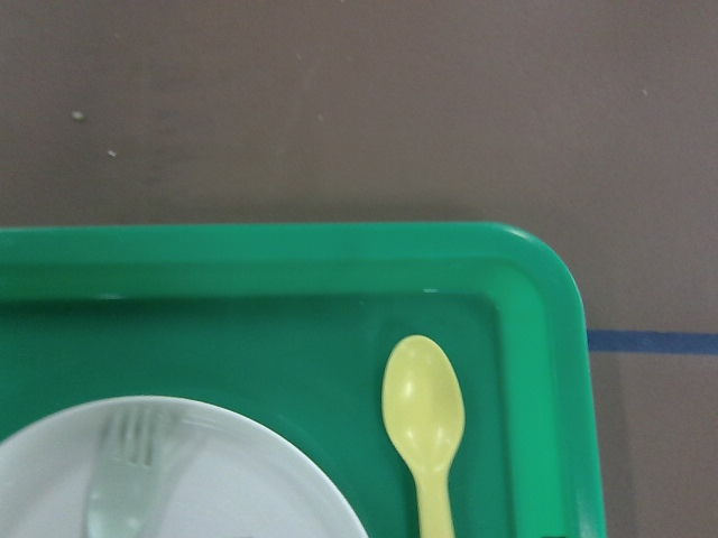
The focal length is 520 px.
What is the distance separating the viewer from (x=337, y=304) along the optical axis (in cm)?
24.0

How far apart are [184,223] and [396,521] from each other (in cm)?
16.9

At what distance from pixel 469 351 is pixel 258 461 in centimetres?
10.5

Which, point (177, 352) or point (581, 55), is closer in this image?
point (177, 352)

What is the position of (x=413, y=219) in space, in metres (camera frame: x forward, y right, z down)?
(0.257, 0.027, -0.026)

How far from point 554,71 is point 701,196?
0.325ft

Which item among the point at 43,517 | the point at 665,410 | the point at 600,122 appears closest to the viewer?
the point at 43,517

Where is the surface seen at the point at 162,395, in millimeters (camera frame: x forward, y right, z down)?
(233, -88, 56)

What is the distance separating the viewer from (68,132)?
0.841ft

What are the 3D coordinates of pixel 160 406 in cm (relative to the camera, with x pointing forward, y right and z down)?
(21.8, -8.3, 5.7)

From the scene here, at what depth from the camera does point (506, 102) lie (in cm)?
26.8

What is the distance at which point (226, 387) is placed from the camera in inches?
9.20

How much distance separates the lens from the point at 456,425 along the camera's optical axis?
228mm

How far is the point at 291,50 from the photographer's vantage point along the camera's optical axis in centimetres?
26.8

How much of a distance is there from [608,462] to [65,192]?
285mm

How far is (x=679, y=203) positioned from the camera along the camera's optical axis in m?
0.265

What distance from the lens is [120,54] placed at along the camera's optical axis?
10.38 inches

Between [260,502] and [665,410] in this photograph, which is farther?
[665,410]

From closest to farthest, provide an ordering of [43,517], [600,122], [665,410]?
[43,517]
[665,410]
[600,122]

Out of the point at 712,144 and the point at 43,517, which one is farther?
the point at 712,144

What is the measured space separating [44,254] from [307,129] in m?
0.131

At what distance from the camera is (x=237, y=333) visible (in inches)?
9.31

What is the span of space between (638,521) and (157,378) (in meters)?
0.225
